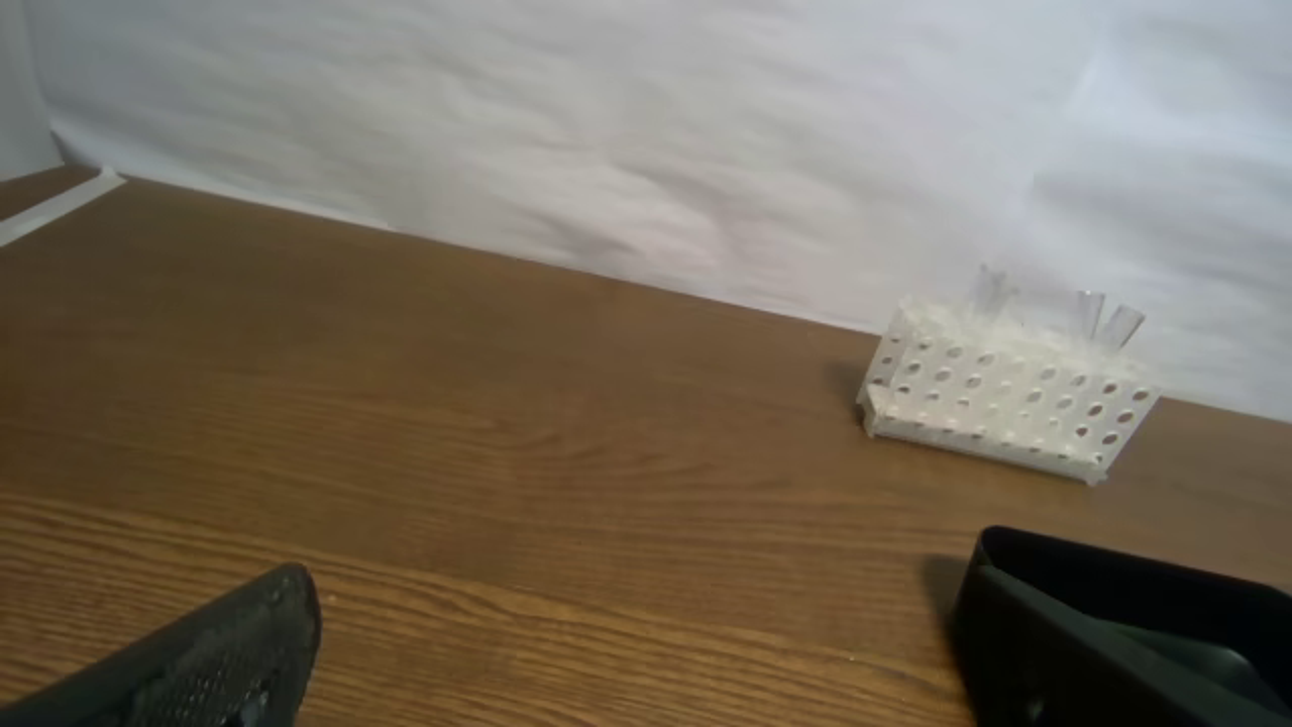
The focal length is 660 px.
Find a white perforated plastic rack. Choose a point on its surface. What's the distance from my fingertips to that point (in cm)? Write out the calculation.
Where the fingertips would meet: at (633, 607), depth ≈ 9.6 cm
White perforated plastic rack: at (990, 390), depth ≈ 45.6 cm
Ahead = object depth − fingertip depth = 45.6 − 9.6 = 36.0 cm
Right of the fingertips ≈ 25.1 cm
Down from the fingertips ≈ -1.8 cm
Distance = √(ahead² + right² + down²) = √(36.0² + 25.1² + (-1.8)²) = 43.9 cm
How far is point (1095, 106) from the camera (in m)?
0.530
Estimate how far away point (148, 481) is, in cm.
31.9
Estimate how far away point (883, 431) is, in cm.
48.2
